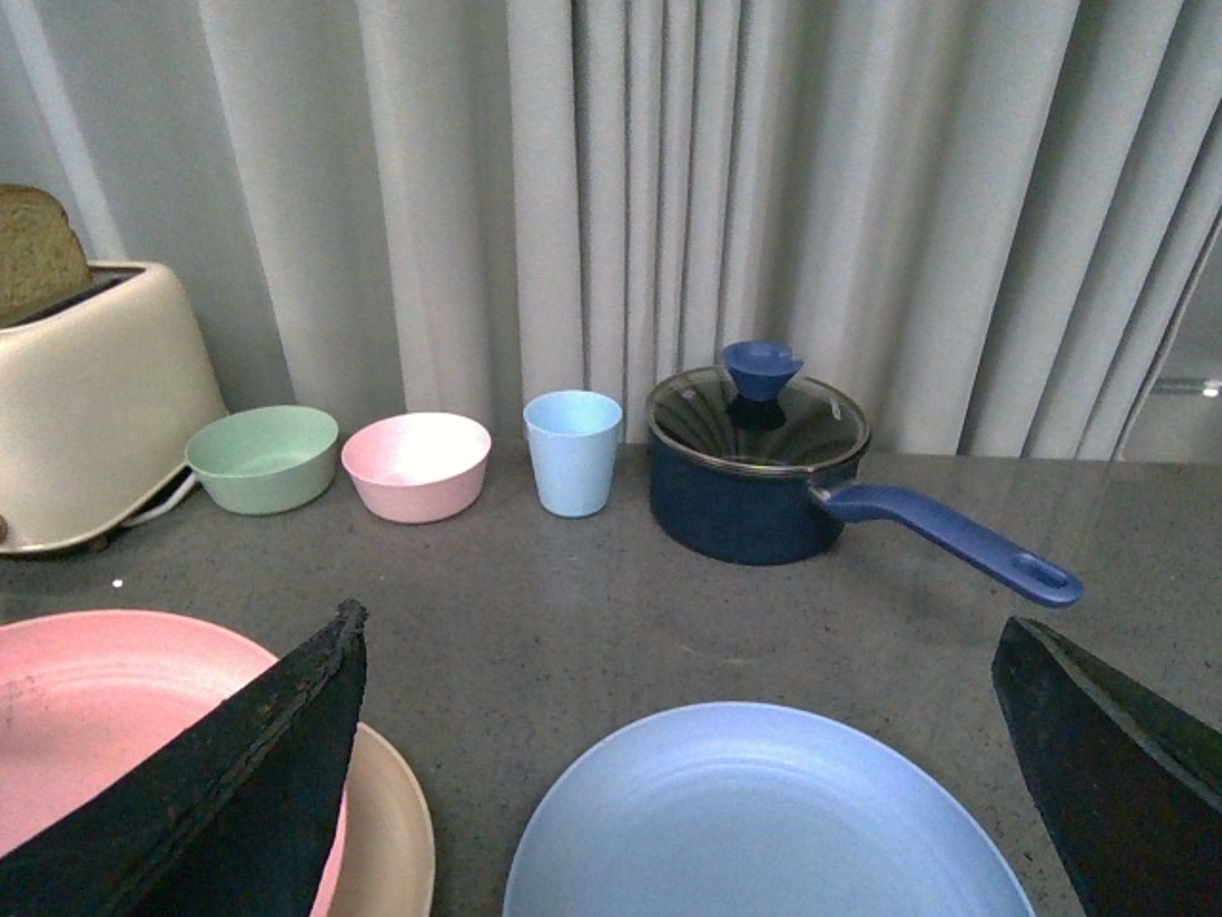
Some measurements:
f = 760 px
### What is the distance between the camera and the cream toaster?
54.8cm.

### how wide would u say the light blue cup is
6.3cm.

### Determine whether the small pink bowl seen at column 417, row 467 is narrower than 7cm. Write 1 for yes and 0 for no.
0

